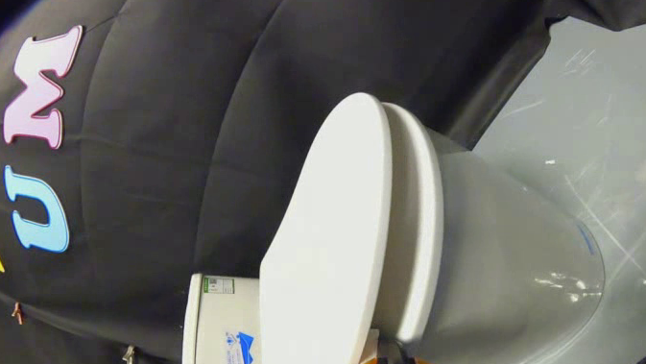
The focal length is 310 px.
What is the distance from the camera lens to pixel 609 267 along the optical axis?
32.1 centimetres

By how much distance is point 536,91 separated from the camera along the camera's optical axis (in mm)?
590

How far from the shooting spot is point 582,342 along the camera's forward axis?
300 millimetres

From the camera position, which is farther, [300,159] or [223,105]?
[300,159]

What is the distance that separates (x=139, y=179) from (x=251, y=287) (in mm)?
427

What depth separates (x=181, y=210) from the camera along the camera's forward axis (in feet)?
2.520

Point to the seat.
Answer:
(416,225)

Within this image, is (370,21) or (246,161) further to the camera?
(246,161)

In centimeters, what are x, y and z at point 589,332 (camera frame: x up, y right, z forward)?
(-25.2, 40.2, 29.7)

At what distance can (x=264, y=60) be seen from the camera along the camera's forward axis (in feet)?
1.983

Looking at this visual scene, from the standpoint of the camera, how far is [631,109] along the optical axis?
35.6 cm

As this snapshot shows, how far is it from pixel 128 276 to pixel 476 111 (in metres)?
1.152

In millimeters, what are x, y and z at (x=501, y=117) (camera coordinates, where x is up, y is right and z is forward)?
(202, 423, 677)

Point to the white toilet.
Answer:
(514, 263)

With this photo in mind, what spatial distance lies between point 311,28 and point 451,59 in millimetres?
318

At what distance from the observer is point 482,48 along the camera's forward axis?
617 millimetres

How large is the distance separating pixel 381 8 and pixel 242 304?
725mm

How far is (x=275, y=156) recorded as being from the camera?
0.726 metres

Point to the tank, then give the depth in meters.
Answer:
(221, 354), 0.431 meters

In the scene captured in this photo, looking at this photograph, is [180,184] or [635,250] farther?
[180,184]
